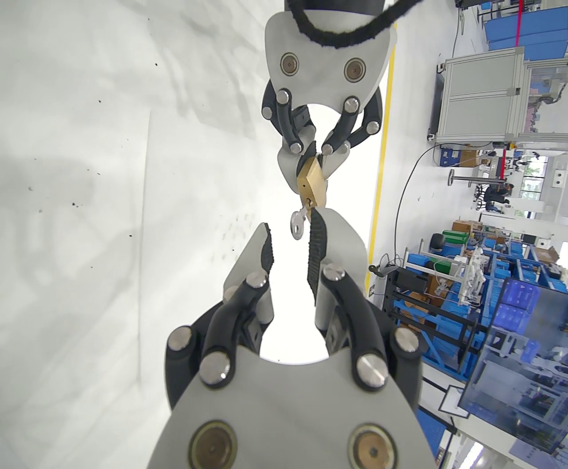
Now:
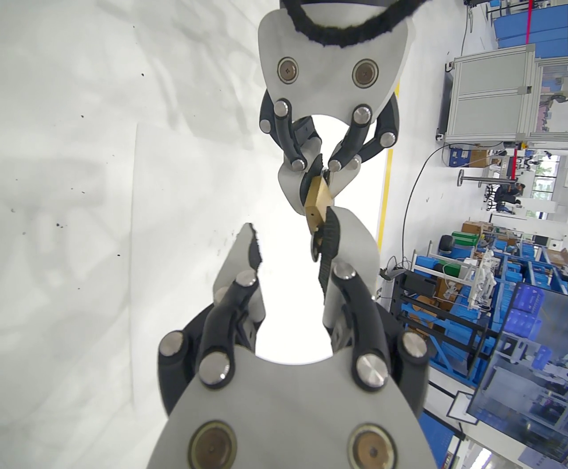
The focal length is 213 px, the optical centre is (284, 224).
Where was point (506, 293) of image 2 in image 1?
[495, 290]
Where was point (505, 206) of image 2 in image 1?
[494, 206]
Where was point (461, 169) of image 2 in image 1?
[452, 169]
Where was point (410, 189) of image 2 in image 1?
[402, 188]
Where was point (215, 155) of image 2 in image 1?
[221, 143]
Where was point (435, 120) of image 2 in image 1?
[427, 120]
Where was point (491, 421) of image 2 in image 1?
[481, 414]
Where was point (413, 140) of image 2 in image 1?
[405, 139]
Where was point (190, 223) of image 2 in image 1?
[197, 208]
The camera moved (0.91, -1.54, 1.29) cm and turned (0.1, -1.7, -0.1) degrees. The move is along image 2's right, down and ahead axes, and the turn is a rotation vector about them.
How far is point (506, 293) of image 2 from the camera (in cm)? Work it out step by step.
Match in image 1: (495, 290)
Lens distortion: too large to triangulate
Depth: about 287.0 cm
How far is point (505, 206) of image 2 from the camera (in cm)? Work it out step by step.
Match in image 1: (494, 206)
Lens distortion: too large to triangulate
Depth: about 568.1 cm
